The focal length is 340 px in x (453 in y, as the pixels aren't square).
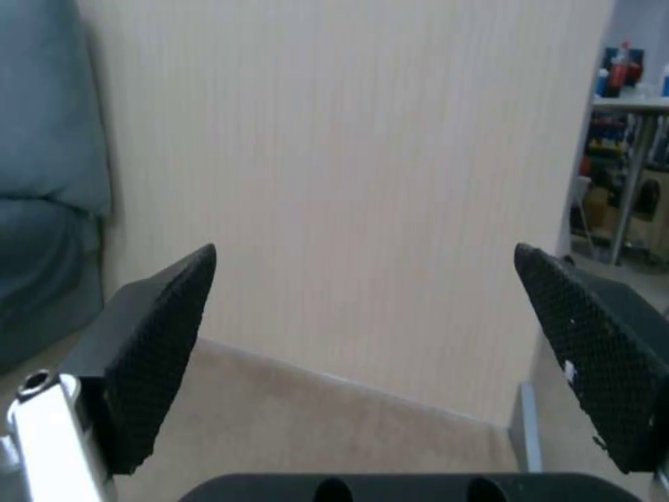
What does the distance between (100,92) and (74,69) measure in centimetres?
7.1

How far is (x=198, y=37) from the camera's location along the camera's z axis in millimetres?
808

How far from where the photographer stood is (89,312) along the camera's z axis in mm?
1054

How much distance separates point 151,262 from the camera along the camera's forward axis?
3.376 ft

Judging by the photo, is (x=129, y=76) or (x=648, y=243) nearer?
(x=129, y=76)

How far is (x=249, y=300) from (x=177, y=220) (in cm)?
26.8

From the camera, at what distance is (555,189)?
0.703 m

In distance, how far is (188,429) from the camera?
30.33 inches

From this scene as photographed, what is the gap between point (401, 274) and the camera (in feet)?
2.750

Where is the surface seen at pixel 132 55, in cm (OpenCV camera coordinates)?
(-52.0, -37.3, 86.4)

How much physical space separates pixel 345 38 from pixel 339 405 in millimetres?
655

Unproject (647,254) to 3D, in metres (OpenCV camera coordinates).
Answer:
(2.280, 0.022, 2.478)

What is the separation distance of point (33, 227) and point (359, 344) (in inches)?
33.53

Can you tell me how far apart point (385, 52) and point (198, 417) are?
2.449 feet

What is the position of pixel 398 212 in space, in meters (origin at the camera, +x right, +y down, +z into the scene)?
(0.145, -0.067, 0.801)

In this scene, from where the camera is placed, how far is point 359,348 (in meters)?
0.919

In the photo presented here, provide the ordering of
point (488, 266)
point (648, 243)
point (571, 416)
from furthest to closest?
point (648, 243) > point (571, 416) > point (488, 266)

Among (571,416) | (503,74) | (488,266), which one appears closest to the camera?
(503,74)

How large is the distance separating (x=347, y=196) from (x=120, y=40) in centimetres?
65.3

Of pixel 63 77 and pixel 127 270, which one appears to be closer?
pixel 63 77

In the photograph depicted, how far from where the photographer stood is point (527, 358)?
2.681ft

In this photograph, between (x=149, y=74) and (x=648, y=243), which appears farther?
(x=648, y=243)

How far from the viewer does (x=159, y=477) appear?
659mm
